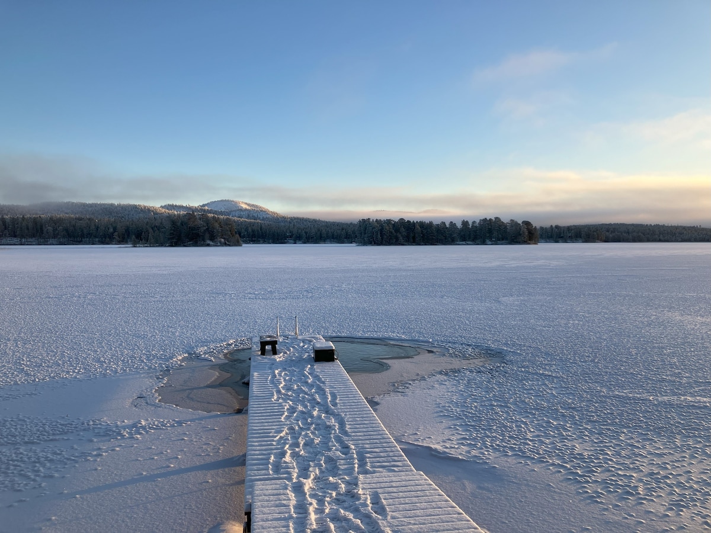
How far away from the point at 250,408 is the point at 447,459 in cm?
221

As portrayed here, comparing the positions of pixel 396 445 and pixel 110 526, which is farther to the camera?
pixel 396 445

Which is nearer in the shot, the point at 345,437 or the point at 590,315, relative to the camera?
the point at 345,437

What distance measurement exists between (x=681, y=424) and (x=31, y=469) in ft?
20.8

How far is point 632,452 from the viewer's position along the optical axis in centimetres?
449

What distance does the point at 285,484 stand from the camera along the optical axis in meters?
3.63

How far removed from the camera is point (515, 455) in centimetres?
451

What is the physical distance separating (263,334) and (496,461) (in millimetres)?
6306

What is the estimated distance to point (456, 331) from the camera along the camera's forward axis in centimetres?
1016

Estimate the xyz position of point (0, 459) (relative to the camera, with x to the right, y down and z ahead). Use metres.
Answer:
(-3.24, 1.76, 4.39)

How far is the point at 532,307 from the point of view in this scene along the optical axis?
42.4 feet

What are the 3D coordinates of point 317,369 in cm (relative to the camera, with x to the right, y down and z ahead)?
(-55, 149, 694)

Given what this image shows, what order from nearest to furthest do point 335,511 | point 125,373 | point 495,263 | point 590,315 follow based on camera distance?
point 335,511, point 125,373, point 590,315, point 495,263

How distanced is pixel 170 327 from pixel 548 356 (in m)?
7.78

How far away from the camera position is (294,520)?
10.4 ft

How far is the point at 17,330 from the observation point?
1005cm

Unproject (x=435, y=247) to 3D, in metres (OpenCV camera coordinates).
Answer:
(13.09, -3.04, 78.38)

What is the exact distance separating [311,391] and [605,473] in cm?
324

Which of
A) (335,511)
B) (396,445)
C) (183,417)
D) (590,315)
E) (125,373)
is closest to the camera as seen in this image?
(335,511)

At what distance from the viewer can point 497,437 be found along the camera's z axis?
16.1 feet

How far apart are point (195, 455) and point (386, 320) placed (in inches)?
290

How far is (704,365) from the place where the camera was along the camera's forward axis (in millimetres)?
7215

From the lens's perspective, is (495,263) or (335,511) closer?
(335,511)
